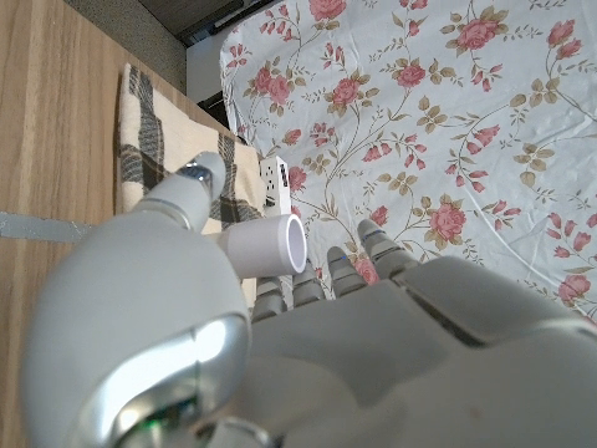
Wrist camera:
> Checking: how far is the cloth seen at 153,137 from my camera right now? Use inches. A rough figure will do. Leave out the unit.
12
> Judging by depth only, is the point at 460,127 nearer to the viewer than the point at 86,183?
no
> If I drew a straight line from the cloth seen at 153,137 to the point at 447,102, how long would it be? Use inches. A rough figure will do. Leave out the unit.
21
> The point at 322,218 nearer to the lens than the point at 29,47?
no
